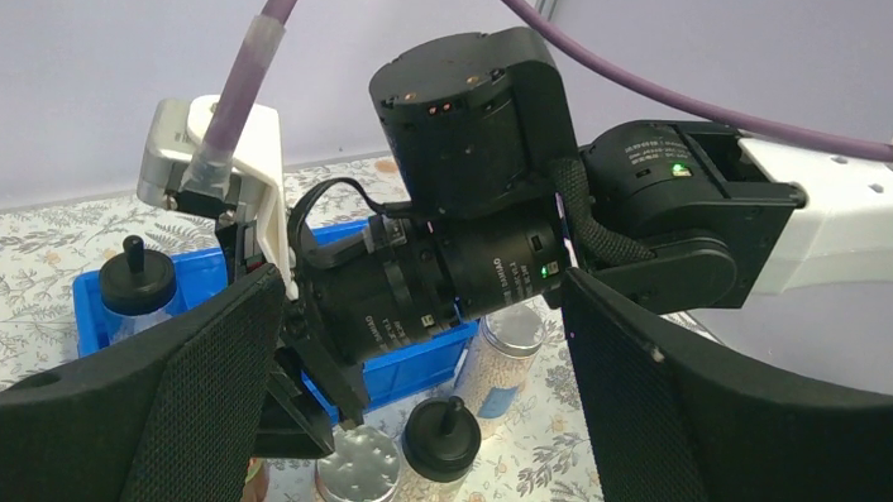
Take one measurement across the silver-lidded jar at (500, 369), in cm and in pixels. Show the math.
Physical size ≈ 5.8 cm
Edge pixels: (467, 354), (524, 380)
Apparent size = √((524 − 467)² + (380 − 354)²) = 63 px
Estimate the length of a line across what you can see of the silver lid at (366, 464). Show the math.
Physical size ≈ 5.4 cm
Edge pixels: (316, 464), (399, 464)
Apparent size = 399 − 316 = 83 px
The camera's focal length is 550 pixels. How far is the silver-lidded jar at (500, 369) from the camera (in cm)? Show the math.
Distance from the camera = focal length × physical size ÷ apparent size = 550 × 5.8 ÷ 63 = 50.6 cm
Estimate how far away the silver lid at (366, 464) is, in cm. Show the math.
Distance from the camera = focal length × physical size ÷ apparent size = 550 × 5.4 ÷ 83 = 35.8 cm
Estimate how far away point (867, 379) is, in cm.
70.0
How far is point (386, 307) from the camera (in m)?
0.229
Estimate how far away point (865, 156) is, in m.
0.236
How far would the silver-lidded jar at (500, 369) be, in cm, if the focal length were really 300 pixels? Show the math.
Distance from the camera = focal length × physical size ÷ apparent size = 300 × 5.8 ÷ 63 = 27.6 cm
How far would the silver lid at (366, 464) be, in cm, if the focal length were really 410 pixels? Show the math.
Distance from the camera = focal length × physical size ÷ apparent size = 410 × 5.4 ÷ 83 = 26.7 cm
